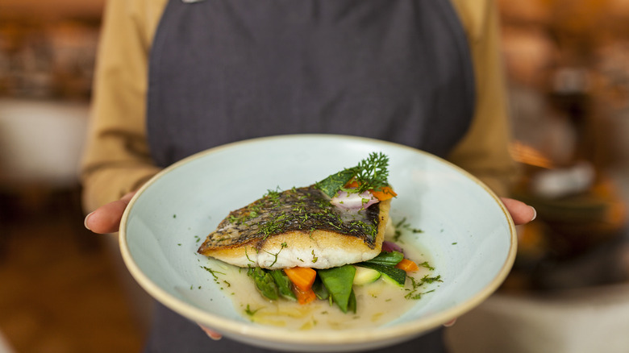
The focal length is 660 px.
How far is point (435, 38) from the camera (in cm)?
64.8
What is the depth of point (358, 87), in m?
0.627
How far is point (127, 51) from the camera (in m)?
0.642
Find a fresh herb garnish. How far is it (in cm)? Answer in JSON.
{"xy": [360, 174], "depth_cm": 50.5}
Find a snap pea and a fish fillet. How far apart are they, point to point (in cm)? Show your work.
Snap pea: pixel (339, 284), depth ≈ 44.4 cm
Fish fillet: pixel (297, 232), depth ≈ 46.7 cm
Difference in the image plane ≈ 4.3 cm
Depth difference = 46.7 - 44.4 = 2.3 cm
Distance = √(difference in the image plane² + depth difference²) = √(4.3² + 2.3²) = 4.9 cm
